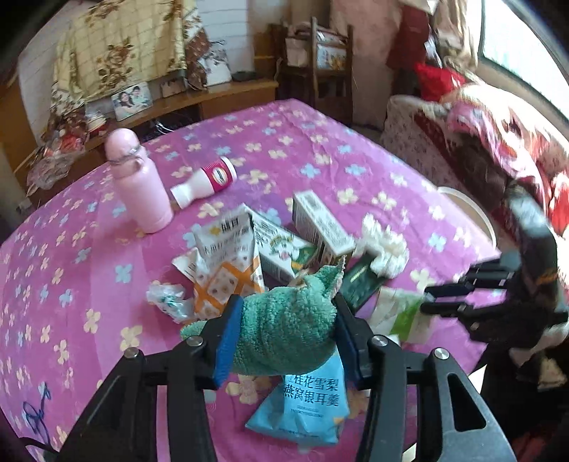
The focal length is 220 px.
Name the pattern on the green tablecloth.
The tablecloth is pink-purple rather than green, and it has a floral pattern.
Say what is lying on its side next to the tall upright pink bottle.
A small pink-and-white bottle
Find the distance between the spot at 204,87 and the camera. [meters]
1.098 m
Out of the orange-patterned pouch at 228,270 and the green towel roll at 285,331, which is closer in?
the green towel roll
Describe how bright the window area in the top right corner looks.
Very bright, overexposed
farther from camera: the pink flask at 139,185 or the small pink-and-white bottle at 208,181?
the small pink-and-white bottle
